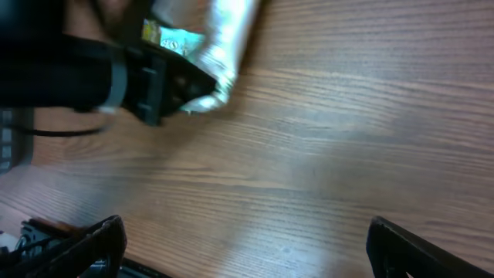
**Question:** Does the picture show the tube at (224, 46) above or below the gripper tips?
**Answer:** Above

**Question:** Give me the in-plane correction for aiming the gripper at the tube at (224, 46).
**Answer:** 2.8 cm left; 4.4 cm up

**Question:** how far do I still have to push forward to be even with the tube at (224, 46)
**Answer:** Approximately 26.8 cm

